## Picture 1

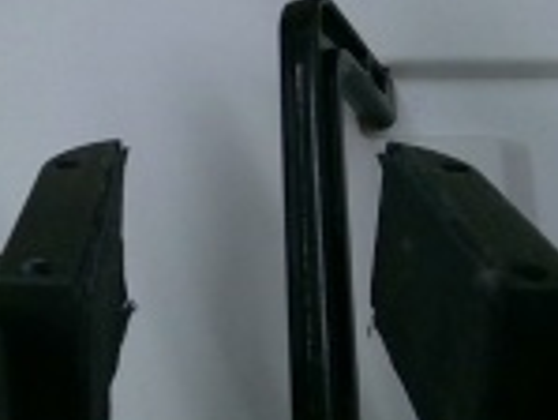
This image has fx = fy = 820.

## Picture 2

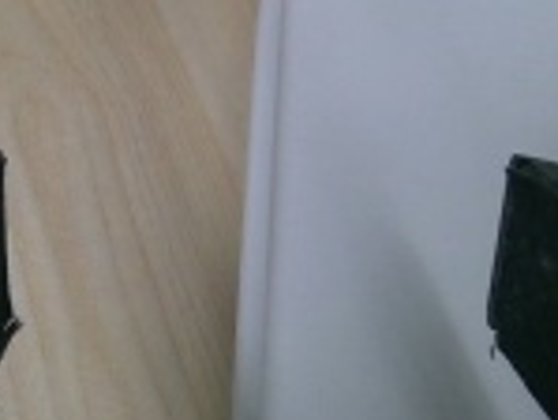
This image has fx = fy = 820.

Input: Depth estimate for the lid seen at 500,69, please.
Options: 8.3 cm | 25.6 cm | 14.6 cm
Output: 14.6 cm
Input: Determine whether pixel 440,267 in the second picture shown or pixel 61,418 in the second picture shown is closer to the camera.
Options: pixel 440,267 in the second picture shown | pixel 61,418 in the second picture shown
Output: pixel 440,267 in the second picture shown
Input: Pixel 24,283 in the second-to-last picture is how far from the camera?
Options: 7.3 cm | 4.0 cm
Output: 7.3 cm
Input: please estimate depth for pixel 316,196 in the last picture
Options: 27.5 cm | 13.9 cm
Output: 13.9 cm
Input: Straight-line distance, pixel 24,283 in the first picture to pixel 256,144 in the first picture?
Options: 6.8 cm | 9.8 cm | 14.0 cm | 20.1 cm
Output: 9.8 cm
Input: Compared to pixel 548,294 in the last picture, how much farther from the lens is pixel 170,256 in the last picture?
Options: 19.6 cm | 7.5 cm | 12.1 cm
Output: 7.5 cm
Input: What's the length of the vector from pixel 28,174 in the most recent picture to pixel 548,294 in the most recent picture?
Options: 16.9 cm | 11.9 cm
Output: 11.9 cm
